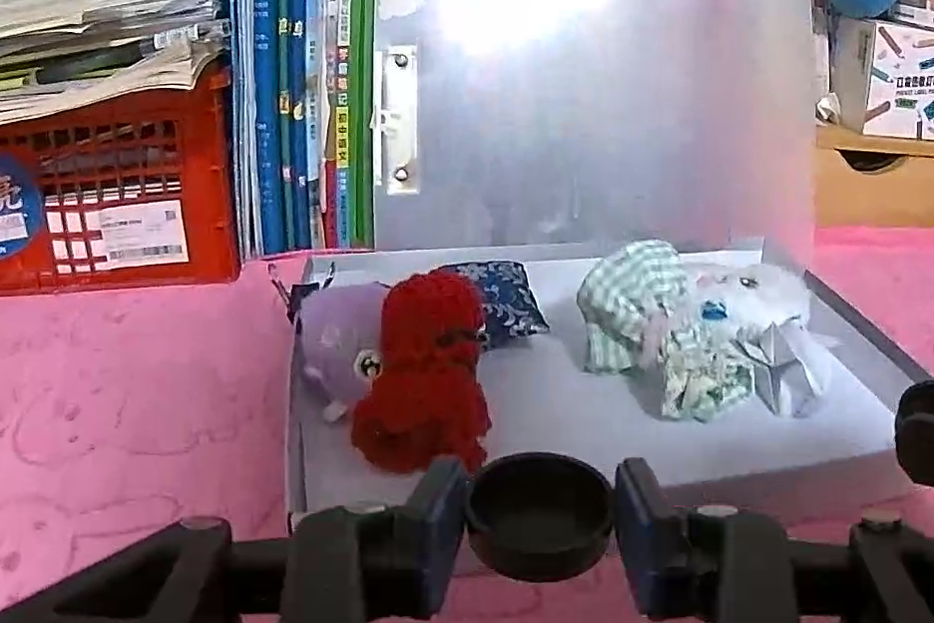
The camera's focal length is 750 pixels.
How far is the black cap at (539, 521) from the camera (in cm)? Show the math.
Actual size ≈ 2.6 cm
Edges: (539, 452), (539, 582)
Size in pixels = 582 - 452 = 130 px
Depth = focal length × actual size / size in pixels = 750 × 2.6 / 130 = 15.0 cm
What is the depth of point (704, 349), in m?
0.34
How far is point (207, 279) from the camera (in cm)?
46.1
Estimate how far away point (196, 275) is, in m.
0.46
